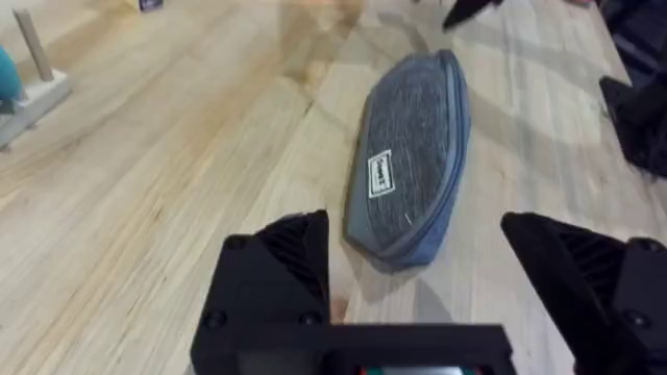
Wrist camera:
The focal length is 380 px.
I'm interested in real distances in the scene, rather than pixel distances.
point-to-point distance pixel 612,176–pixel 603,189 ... 3.4 cm
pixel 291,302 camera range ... 12.2 cm
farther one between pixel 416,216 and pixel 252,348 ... Pixel 416,216
